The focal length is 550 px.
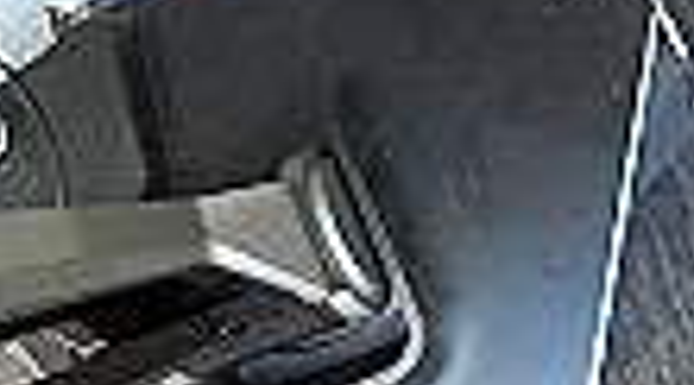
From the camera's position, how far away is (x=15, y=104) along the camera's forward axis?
578mm

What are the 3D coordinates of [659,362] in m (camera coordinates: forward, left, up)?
(0.619, -0.357, -0.195)

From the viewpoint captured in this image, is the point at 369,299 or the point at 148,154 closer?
the point at 369,299

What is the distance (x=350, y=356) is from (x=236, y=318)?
7.80 inches

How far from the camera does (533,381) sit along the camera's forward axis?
369 millimetres

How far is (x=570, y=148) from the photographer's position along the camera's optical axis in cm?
37.3

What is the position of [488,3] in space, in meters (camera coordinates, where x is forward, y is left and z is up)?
(0.404, -0.104, 0.138)

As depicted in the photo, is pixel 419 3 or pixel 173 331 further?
pixel 419 3

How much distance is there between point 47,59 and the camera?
0.57m

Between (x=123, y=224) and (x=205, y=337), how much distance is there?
0.224 feet

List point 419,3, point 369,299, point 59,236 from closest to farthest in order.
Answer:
1. point 59,236
2. point 369,299
3. point 419,3

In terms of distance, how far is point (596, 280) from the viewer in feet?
1.18

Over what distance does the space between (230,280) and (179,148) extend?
26.8 cm

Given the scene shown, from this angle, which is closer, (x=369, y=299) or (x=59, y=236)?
(x=59, y=236)

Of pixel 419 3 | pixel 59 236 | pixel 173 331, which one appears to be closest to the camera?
pixel 59 236

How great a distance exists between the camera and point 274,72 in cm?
50.1

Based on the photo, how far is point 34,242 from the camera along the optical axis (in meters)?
0.18

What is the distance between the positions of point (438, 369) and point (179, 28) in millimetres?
412

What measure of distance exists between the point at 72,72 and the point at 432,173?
0.38 m

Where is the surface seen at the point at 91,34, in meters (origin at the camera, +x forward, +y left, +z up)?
(0.551, 0.253, 0.156)

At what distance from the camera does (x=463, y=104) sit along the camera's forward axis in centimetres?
40.4

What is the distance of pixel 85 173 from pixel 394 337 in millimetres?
336

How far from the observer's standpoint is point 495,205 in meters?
0.39
